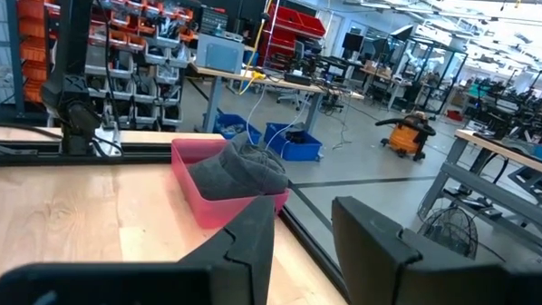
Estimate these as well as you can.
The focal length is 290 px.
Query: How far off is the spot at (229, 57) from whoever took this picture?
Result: 2.32 m
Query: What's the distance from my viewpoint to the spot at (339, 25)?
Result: 5.37 m
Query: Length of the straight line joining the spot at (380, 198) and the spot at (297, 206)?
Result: 0.94 m
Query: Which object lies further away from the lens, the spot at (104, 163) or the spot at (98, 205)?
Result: the spot at (104, 163)
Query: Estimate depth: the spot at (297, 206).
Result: 2.25 m
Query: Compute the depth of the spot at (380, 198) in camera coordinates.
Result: 2.72 m
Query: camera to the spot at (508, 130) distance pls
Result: 2.40 m
